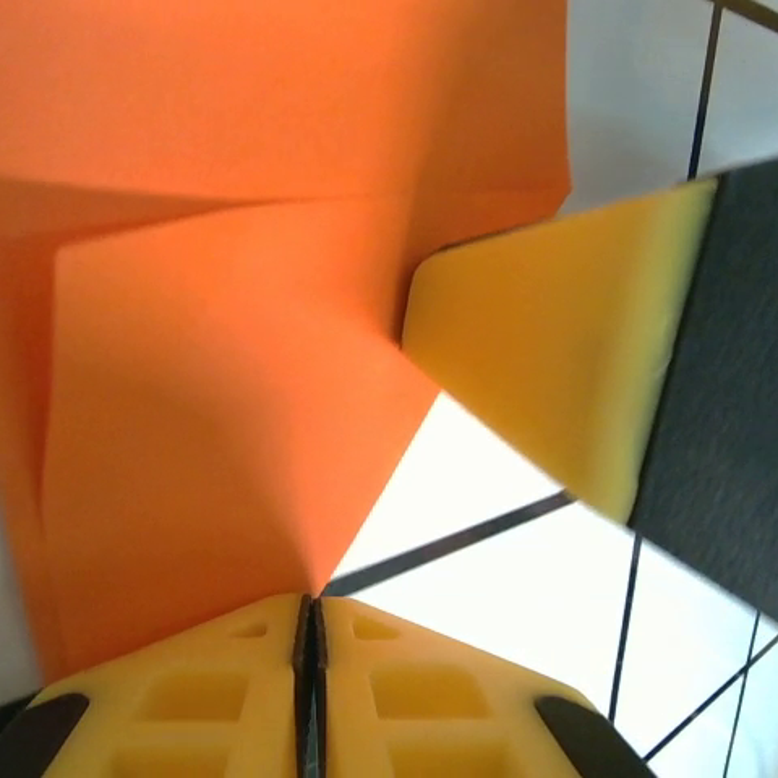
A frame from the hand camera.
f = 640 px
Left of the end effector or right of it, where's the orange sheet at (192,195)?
left
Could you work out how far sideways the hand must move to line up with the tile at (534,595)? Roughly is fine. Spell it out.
right forty-seven millimetres
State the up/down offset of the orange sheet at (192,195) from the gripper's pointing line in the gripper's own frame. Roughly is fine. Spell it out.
up sixty millimetres
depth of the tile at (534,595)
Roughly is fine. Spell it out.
one hundred thirty-four millimetres
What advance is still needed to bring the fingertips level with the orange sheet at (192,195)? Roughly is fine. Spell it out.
five millimetres
